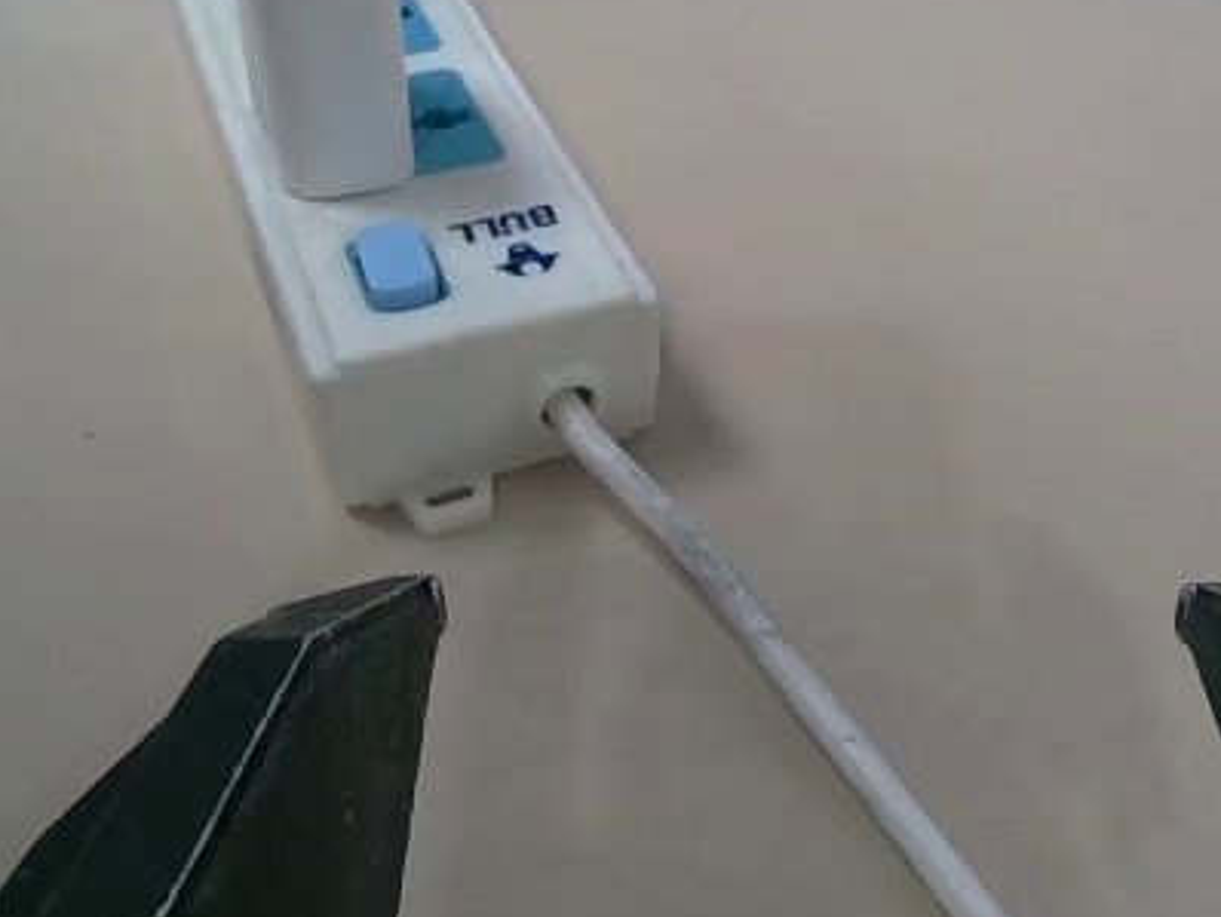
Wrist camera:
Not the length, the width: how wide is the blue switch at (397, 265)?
1.0 cm.
